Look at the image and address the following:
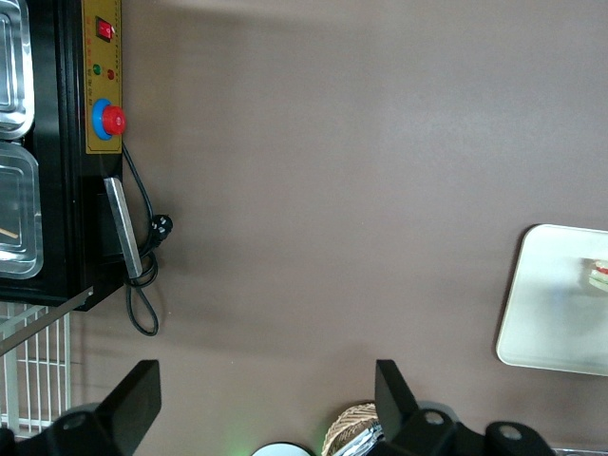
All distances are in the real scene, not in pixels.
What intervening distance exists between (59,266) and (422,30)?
59.3cm

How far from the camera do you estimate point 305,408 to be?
2.229 feet

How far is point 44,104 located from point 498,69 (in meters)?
0.61

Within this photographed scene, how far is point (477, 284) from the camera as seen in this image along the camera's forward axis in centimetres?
61.7

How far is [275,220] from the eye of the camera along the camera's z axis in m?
0.60

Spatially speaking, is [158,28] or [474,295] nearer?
[158,28]

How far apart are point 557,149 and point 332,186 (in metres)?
0.35

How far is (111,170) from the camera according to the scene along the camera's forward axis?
54.5 centimetres

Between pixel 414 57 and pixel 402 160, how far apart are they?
15.0cm

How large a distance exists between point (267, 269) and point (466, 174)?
356 millimetres

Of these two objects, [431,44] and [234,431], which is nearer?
[431,44]

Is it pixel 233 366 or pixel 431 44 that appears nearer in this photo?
pixel 431 44

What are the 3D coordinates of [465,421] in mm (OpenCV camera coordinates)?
(310, 367, 713)

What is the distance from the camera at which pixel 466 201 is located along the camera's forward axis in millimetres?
587

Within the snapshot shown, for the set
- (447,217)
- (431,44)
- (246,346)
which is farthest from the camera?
(246,346)

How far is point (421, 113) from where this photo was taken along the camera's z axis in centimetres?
56.0

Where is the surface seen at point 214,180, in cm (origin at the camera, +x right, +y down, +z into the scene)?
(-14.8, -8.4, 59.2)

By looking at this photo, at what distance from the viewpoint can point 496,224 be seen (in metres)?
0.59

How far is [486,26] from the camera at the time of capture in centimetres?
53.2

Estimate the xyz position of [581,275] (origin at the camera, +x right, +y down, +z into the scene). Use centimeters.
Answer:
(45.6, 7.0, 60.6)

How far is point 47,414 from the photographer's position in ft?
2.40

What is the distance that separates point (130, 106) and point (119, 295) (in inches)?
12.60

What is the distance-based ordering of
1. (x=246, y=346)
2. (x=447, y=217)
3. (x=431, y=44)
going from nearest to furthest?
(x=431, y=44) → (x=447, y=217) → (x=246, y=346)
